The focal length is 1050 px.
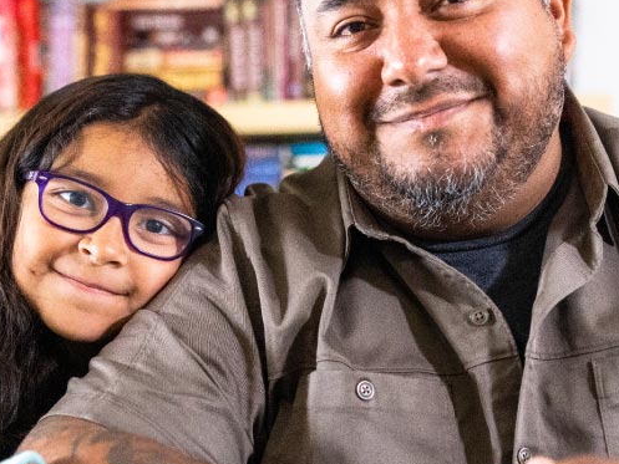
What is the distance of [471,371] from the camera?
1131mm

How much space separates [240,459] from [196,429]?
3.5 inches

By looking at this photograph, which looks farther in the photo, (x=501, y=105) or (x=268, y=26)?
(x=268, y=26)

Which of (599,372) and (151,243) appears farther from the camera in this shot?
(151,243)

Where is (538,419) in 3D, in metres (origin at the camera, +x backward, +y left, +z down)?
(-1.09, -0.24, 0.20)

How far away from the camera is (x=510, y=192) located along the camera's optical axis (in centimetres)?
126

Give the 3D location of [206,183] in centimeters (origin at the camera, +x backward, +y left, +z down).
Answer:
(-145, 14, -7)

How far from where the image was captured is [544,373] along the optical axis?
3.63ft

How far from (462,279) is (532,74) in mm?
284

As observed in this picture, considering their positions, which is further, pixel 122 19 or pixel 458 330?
pixel 122 19

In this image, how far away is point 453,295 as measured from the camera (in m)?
1.17

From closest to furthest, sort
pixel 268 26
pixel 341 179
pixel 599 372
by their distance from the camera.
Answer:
pixel 599 372 < pixel 341 179 < pixel 268 26

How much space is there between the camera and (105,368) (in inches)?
42.4

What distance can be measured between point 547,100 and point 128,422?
63cm

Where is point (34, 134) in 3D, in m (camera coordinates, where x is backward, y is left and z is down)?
(-1.40, 0.36, -0.13)

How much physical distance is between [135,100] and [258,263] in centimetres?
35

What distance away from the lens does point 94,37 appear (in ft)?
8.49

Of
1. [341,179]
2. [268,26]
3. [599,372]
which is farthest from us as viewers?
[268,26]

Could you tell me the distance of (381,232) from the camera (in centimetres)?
122

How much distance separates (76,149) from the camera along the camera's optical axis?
4.51 feet

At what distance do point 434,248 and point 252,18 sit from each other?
4.38 feet

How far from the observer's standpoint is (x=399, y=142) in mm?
1231

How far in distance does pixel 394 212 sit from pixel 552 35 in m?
0.31
